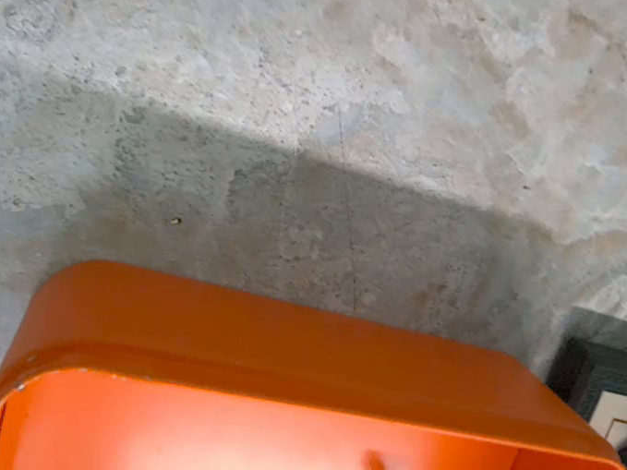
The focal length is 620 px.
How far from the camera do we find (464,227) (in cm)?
21.4

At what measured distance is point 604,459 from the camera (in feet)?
0.582

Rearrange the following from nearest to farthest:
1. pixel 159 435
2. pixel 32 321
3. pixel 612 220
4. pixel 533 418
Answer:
1. pixel 32 321
2. pixel 533 418
3. pixel 159 435
4. pixel 612 220

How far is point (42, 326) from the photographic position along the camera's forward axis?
0.493ft

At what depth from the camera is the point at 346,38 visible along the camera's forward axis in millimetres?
187

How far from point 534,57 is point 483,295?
0.078 m

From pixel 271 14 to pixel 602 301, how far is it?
158 millimetres

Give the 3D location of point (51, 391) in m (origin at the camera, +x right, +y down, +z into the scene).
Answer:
(-0.079, 0.044, 0.192)

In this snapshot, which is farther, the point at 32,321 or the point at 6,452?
the point at 6,452

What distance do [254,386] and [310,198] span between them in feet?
0.226

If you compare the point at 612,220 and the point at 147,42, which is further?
the point at 612,220

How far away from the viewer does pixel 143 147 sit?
0.182 meters

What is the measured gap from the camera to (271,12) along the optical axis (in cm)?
18.0

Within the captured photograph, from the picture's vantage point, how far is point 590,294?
23.4cm

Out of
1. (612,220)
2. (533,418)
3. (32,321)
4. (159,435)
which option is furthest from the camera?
(612,220)

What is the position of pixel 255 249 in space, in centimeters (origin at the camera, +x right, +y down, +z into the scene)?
(-1.8, 0.4, 19.8)

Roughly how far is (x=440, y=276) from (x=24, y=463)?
14.5 cm

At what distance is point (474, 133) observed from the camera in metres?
0.205

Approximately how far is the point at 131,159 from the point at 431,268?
10.4 cm

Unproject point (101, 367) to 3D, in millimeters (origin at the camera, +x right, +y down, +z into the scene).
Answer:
(-45, 27, 135)

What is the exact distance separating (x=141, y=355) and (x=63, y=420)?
7.1 centimetres

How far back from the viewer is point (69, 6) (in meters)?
0.168
